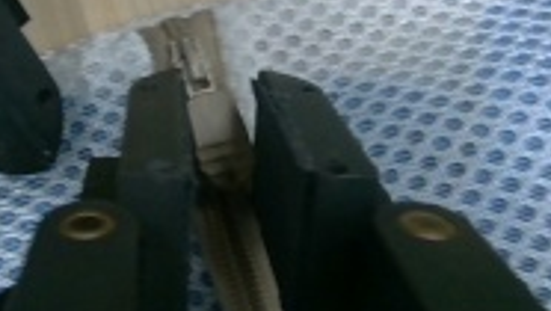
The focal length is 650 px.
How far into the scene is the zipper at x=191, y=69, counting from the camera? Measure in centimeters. 10
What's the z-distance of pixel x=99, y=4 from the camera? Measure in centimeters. 12
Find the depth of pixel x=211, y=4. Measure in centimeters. 13
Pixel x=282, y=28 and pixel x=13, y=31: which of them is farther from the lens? pixel x=282, y=28
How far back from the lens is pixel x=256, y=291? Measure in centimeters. 10
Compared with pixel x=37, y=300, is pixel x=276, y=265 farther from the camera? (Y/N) Y
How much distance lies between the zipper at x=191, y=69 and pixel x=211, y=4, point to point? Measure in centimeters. 3
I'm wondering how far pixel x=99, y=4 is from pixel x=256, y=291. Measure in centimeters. 6
